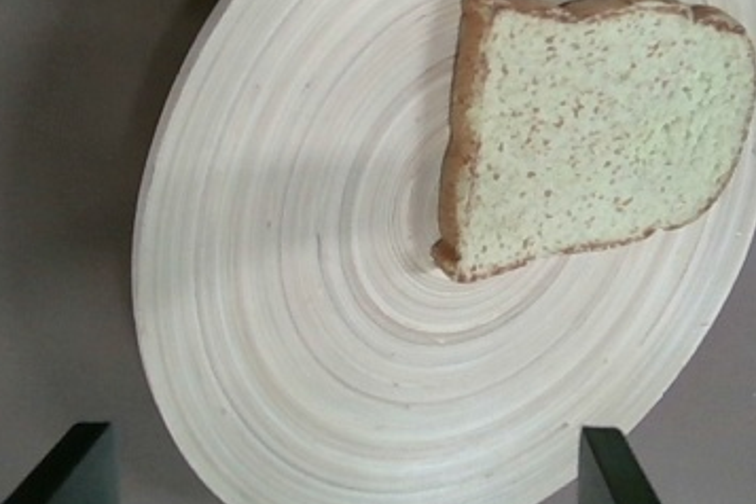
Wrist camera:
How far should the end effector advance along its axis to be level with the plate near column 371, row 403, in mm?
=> Approx. 178 millimetres.
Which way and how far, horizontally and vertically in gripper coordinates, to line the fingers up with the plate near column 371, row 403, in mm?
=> Left 1 millimetre; down 53 millimetres.
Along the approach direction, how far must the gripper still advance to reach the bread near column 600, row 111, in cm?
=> Approx. 17.8 centimetres.
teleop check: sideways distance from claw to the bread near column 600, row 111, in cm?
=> Right 9.2 centimetres.
